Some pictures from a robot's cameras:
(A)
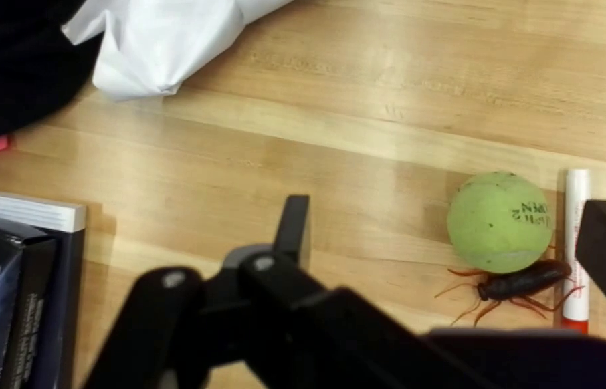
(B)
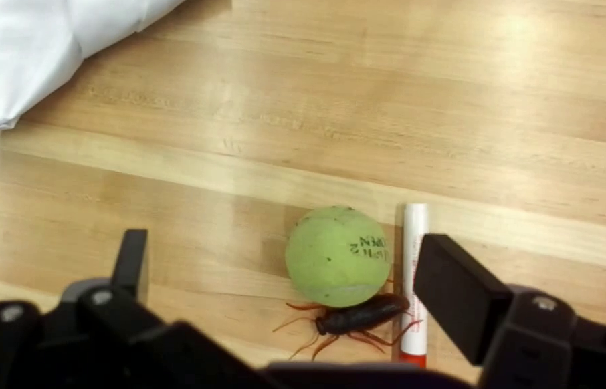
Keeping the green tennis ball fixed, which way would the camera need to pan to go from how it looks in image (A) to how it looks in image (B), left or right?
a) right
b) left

a

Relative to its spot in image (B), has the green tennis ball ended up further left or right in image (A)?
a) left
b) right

b

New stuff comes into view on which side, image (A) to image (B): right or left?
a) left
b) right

b

